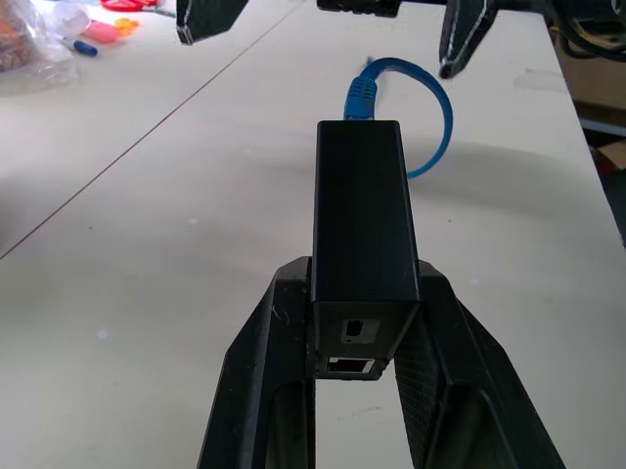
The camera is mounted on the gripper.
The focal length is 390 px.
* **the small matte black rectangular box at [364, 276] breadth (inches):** 0.7
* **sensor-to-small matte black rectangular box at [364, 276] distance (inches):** 2.6
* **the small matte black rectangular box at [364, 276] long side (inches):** 2.4
